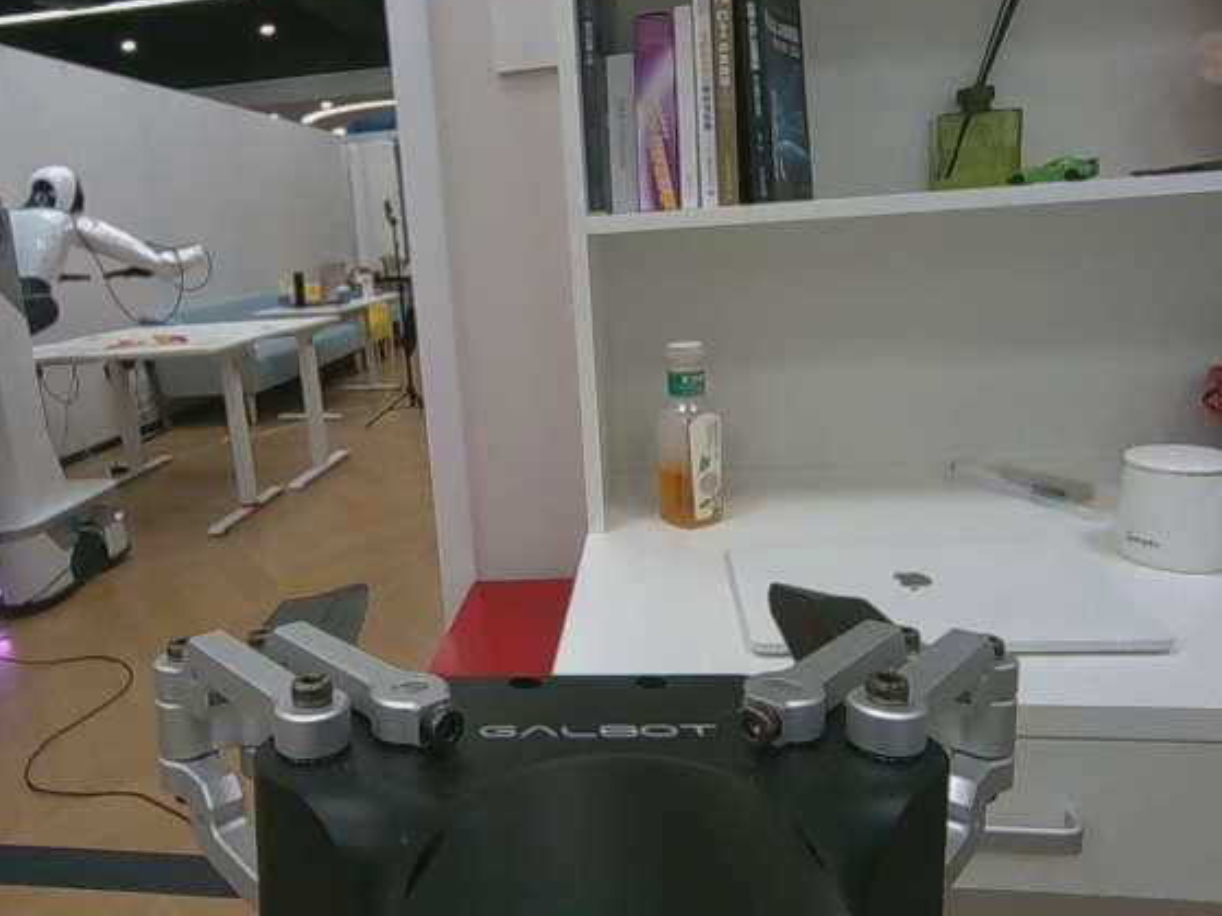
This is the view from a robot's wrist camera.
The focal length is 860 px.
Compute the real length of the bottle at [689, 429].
Approximately 202 millimetres.
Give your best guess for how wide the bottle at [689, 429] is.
Approximately 65 millimetres.
